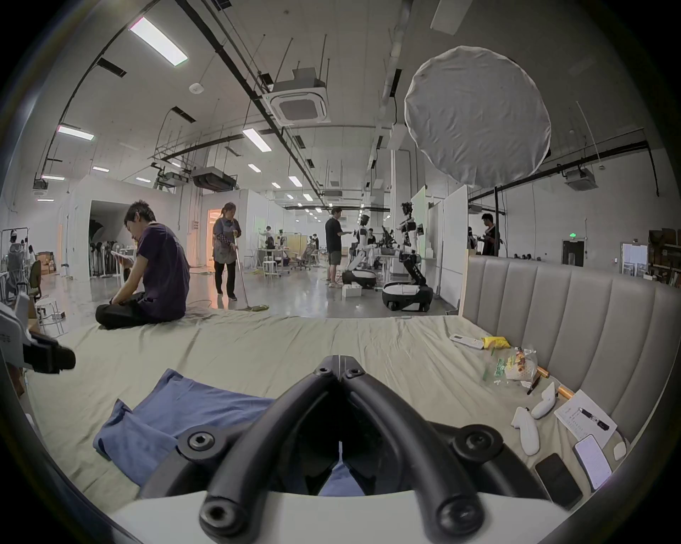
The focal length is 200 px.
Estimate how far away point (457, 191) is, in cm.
245.6
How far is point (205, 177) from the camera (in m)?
5.343
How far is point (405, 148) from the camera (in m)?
5.494
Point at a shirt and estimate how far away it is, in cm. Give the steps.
Location: (332, 227)
Opposite edges: (332, 217), (335, 251)
Span in the image = √((335 − 332)² + (251 − 217)²) = 34 px
Real span ≈ 73.9 cm
Depth = focal length × real span ÷ span in the image = 200 × 73.9 ÷ 34 = 434.7 cm
